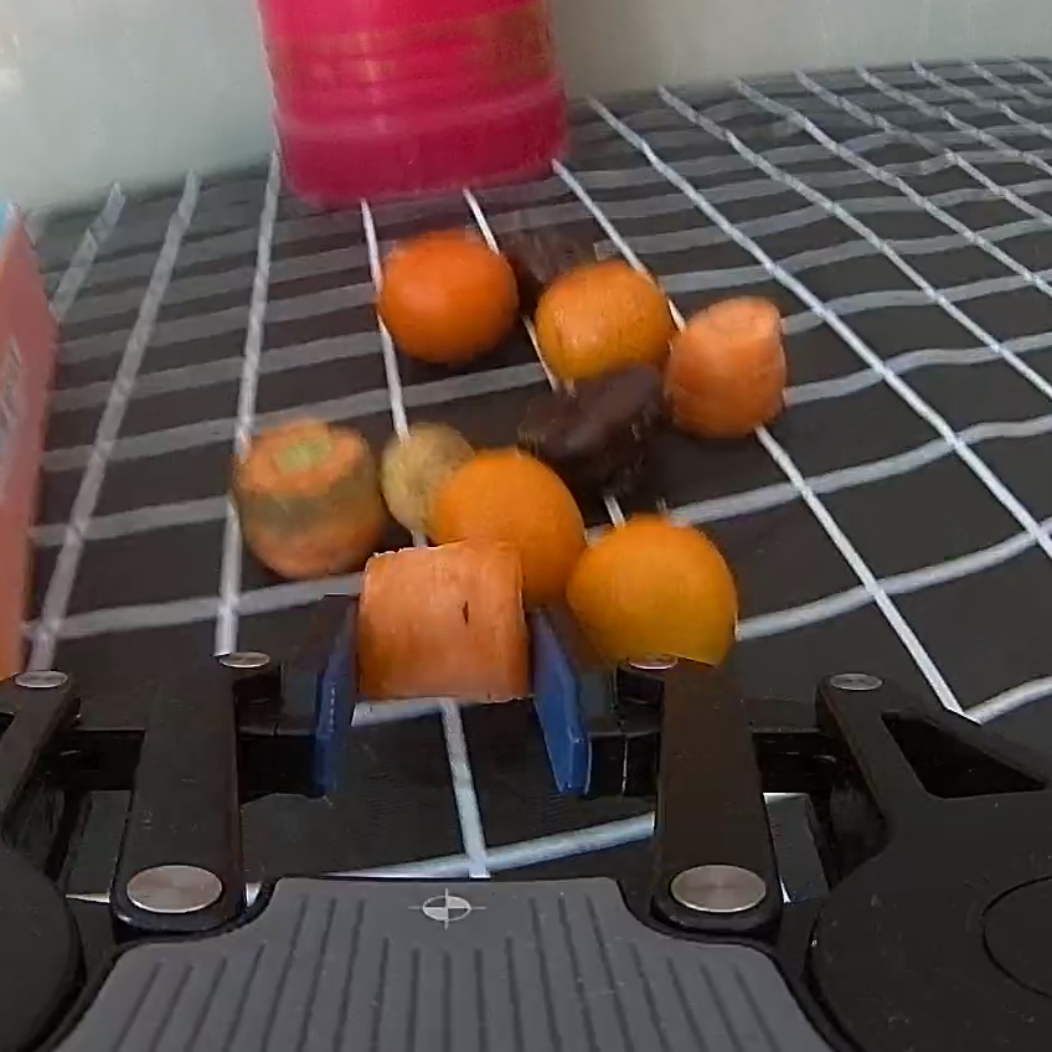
* **width of the greenish carrot chunk in scene:** 3.4 cm
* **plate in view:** no
